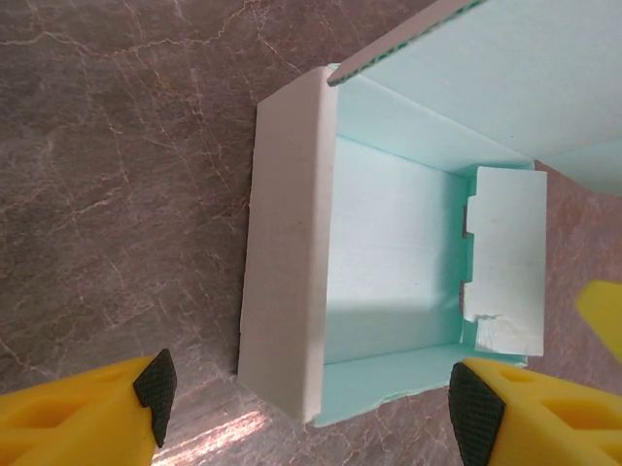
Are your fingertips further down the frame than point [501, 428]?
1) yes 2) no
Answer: 2
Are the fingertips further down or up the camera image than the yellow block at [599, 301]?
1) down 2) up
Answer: 1
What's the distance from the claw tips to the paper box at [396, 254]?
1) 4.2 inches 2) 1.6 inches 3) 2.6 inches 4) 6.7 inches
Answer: 1
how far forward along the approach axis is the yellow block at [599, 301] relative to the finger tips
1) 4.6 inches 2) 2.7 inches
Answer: 2
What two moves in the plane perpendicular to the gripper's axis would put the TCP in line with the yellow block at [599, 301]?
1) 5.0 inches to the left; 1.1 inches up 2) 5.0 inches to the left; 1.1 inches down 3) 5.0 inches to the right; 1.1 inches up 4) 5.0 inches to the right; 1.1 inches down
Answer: 4
